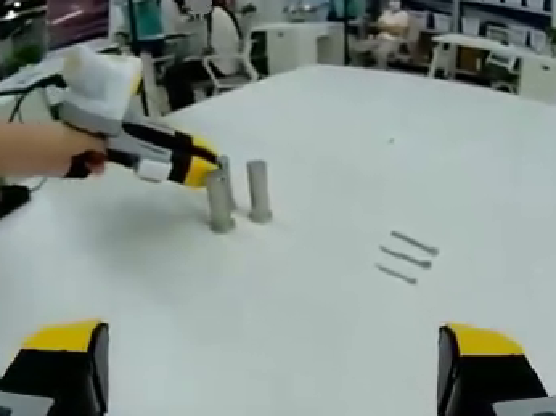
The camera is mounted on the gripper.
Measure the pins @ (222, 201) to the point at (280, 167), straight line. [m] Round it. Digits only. 0.15
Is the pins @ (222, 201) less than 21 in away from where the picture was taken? yes
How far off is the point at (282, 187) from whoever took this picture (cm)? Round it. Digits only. 42
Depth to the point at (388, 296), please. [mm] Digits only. 264
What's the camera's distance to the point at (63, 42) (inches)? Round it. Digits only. 27
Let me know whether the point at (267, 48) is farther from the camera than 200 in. no
